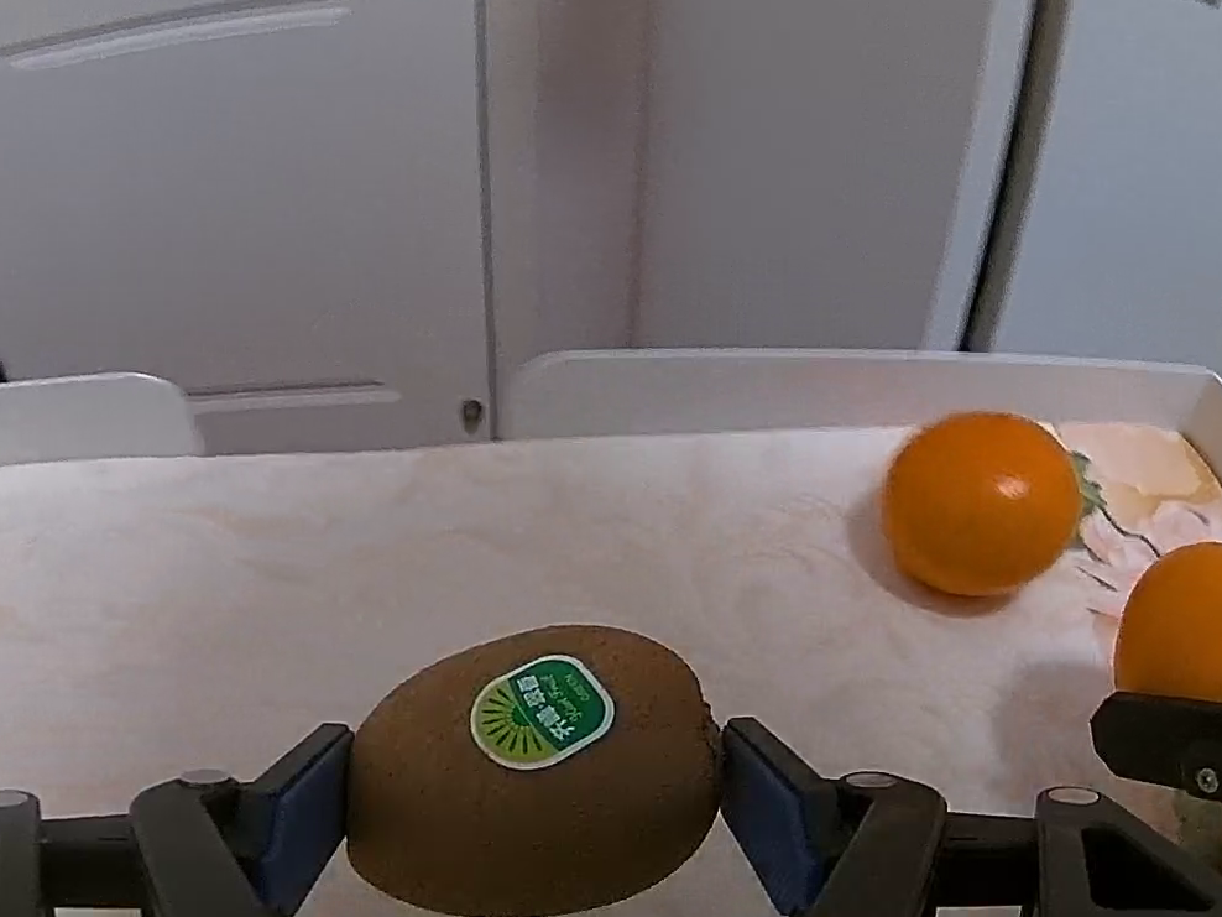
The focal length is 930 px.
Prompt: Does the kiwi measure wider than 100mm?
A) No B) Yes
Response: A) No

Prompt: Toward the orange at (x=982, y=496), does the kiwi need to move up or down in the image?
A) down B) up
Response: B) up

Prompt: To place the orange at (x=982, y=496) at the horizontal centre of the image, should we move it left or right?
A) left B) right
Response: A) left

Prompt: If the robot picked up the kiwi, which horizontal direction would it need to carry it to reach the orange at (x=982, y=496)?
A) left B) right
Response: B) right

